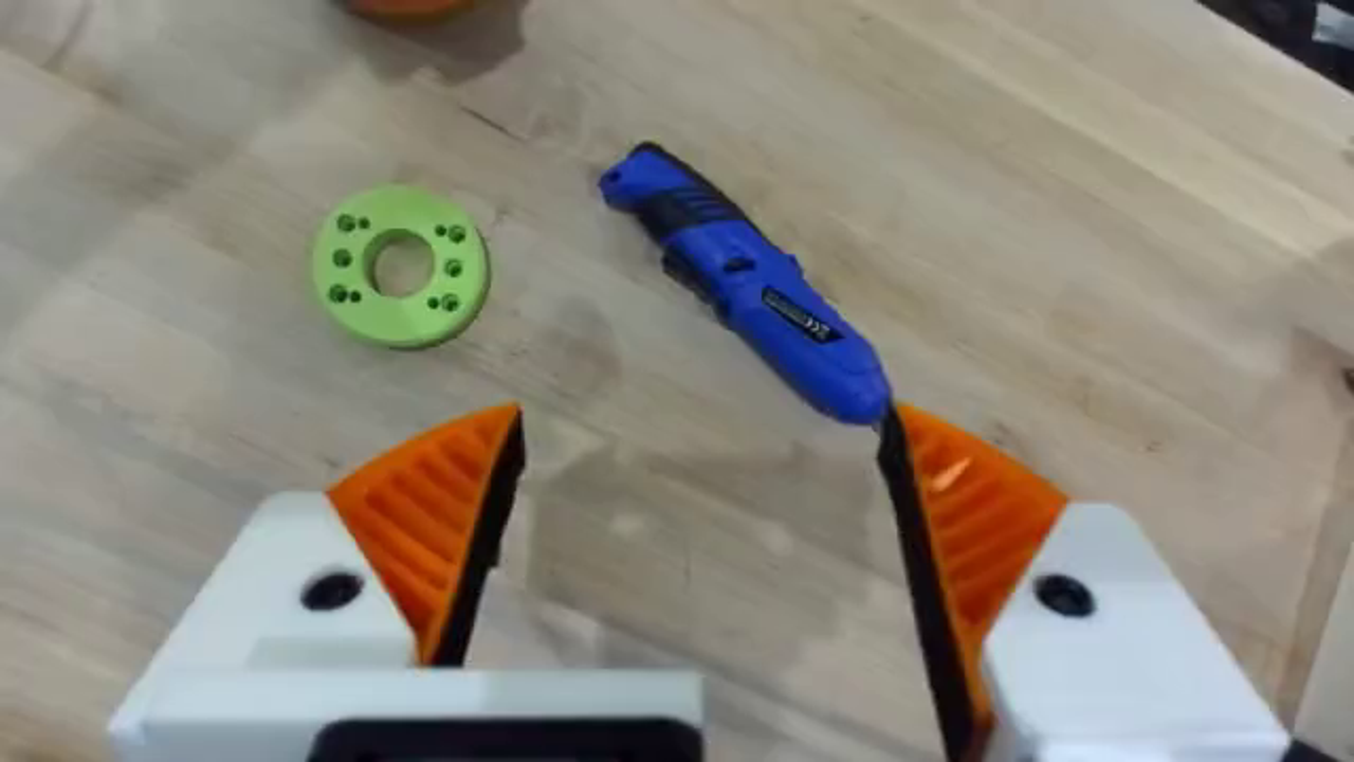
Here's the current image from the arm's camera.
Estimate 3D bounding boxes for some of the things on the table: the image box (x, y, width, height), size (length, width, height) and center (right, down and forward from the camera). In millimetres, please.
- green plastic ring: [313, 186, 178, 163], [90, 84, 20], [-148, -60, 423] mm
- blue utility knife: [601, 142, 290, 283], [197, 49, 44], [41, -50, 437] mm

